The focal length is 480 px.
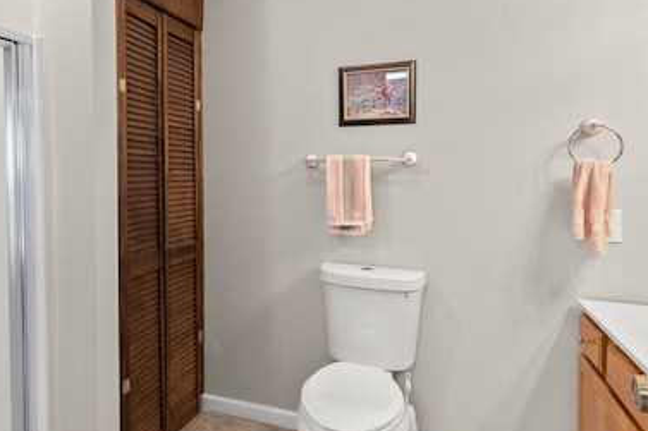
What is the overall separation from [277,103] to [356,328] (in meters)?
1.05

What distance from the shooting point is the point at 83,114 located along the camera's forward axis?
1.56m

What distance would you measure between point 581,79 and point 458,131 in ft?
1.50

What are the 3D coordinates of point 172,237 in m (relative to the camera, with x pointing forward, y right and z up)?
(2.13, -0.70, -0.10)

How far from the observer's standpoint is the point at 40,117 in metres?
1.59

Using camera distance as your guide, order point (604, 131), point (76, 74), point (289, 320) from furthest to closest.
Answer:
point (289, 320)
point (604, 131)
point (76, 74)

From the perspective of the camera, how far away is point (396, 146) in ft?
6.84

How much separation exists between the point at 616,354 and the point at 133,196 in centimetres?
169

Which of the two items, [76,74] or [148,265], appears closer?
[76,74]

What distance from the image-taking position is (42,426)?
172 cm

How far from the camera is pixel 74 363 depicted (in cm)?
169

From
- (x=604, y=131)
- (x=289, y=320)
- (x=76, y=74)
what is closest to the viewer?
(x=76, y=74)

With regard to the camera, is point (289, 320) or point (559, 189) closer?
point (559, 189)

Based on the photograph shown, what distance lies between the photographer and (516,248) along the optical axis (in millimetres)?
2023

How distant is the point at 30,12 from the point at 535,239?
2113 mm

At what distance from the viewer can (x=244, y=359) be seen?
240 centimetres

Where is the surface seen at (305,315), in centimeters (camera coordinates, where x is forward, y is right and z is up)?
(229, -10, -45)

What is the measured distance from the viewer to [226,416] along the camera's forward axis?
95.8 inches

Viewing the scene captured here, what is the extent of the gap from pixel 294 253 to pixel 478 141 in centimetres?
92

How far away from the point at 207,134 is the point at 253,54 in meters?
0.46

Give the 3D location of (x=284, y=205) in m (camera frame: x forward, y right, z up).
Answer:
(2.24, -0.20, 0.06)

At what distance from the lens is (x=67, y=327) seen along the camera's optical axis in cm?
168

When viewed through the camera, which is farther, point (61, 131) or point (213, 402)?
point (213, 402)
